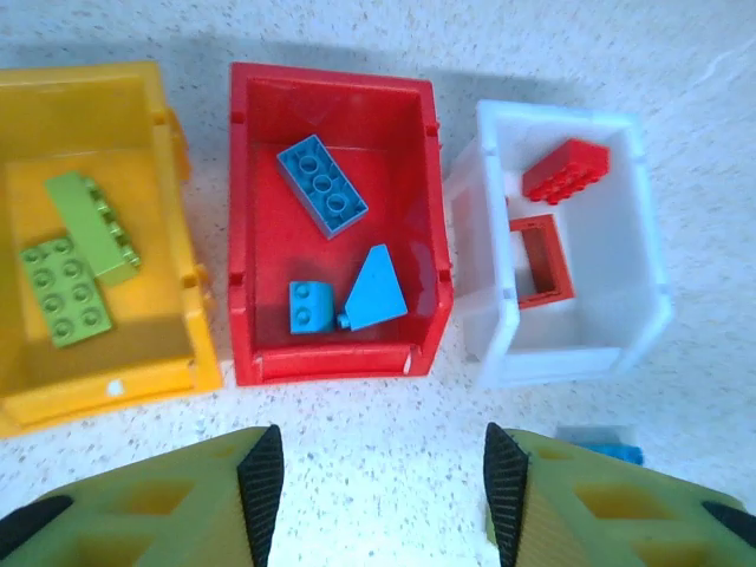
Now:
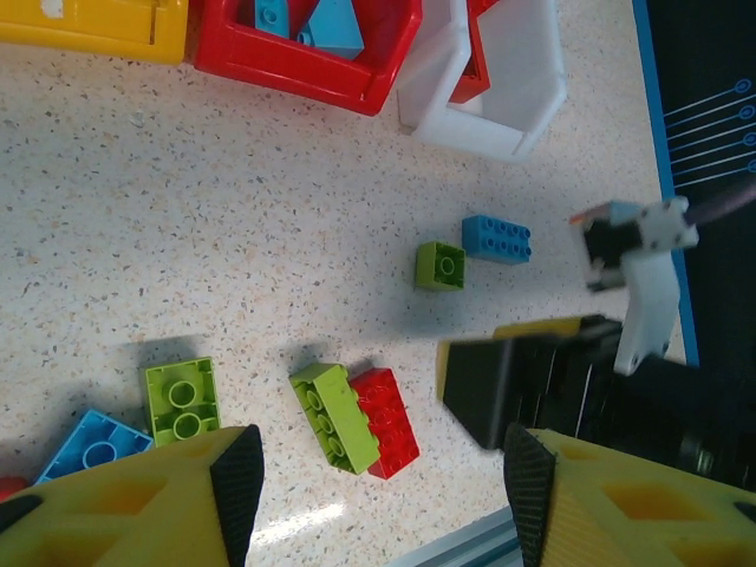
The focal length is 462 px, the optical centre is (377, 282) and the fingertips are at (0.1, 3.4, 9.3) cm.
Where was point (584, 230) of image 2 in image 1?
out of view
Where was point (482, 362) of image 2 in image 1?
out of view
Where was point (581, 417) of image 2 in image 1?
out of view
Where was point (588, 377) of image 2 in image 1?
out of view
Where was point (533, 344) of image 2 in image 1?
out of view
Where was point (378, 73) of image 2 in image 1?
[420, 345]
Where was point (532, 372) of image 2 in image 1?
out of view
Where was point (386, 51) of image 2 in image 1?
[425, 325]
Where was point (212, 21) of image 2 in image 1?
[241, 359]
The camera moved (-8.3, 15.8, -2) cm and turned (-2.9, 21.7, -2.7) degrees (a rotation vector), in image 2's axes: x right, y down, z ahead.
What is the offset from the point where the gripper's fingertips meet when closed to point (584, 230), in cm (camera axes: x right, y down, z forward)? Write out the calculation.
In image 1: out of view, so can't triangulate
Depth ≈ 21.0 cm
Right of the camera = (x - centre x) · depth / focal length = (584 - 377) · 21.0 / 462 = 9.4 cm
Down from the camera = (y - centre y) · depth / focal length = (230 - 282) · 21.0 / 462 = -2.4 cm
From the fingertips = (right, down, depth) - fingertips = (9.4, -2.4, 21.0) - (0.1, 3.4, 9.3) = (9.3, -5.8, 11.7) cm
Between the fingers? no
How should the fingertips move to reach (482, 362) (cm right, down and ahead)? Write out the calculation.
In image 1: out of view, so can't triangulate
Depth ≈ 22.4 cm
Right of the camera = (x - centre x) · depth / focal length = (482 - 377) · 22.4 / 462 = 5.1 cm
Down from the camera = (y - centre y) · depth / focal length = (362 - 282) · 22.4 / 462 = 3.9 cm
From the fingertips = (right, down, depth) - fingertips = (5.1, 3.9, 22.4) - (0.1, 3.4, 9.3) = (5.0, 0.5, 13.1) cm
Between the fingers? no
